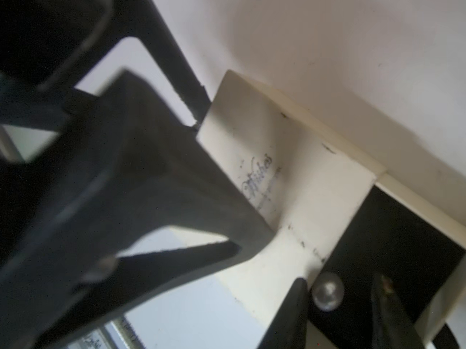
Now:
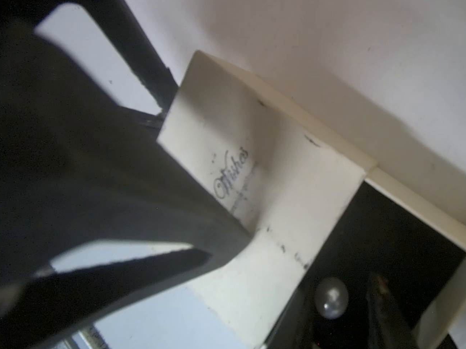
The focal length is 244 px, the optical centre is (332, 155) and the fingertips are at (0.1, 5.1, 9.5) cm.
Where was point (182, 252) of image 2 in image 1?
[216, 244]
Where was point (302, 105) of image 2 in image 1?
[319, 117]
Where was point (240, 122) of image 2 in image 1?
[264, 132]
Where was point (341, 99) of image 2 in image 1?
[355, 111]
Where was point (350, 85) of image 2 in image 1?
[363, 99]
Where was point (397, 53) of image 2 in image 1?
[406, 69]
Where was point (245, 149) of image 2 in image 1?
[269, 155]
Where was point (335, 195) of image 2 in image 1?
[349, 196]
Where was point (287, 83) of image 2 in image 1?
[304, 97]
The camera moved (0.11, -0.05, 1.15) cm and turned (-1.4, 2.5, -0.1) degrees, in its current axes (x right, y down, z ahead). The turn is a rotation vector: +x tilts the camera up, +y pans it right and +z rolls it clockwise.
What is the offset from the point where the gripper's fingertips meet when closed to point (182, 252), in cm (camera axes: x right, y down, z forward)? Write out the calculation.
Match in image 1: (216, 244)
Lens distortion: small
Corrected for the turn = (216, 244) rotated by (1.4, -2.5, 0.1) degrees = (204, 239)
Parallax in x = 204 - 182 = 22 px
Pixels from centre = 204 - 332 = -128 px
Depth = (focal length * move right - pixels from centre * move ahead) / parallax = (244 * 0.11 - (-128) * 1.15) / 22 = (26.84 - (-147.2)) / 22 = 174.04 / 22 = 7.9 cm
Right of the camera: about -4.9 cm
Down from the camera: about 2.9 cm
From the fingertips = (right, down, depth) - fingertips = (-4.9, 2.9, 7.9) - (0.1, 5.1, 9.5) = (-5.0, -2.2, -1.6) cm
Between the fingers? no
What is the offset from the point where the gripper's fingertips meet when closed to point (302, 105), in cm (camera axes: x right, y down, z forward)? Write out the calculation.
Match in image 1: (319, 117)
Lens distortion: small
Corrected for the turn = (319, 117) rotated by (1.4, -2.5, 0.1) degrees = (308, 111)
Parallax in x = 308 - 302 = 6 px, too small to triangulate
Depth by eye: about 11.5 cm
Right of the camera: about -1.4 cm
Down from the camera: about -2.2 cm
From the fingertips = (right, down, depth) - fingertips = (-1.4, -2.2, 11.5) - (0.1, 5.1, 9.5) = (-1.5, -7.3, 2.0) cm
Between the fingers? no
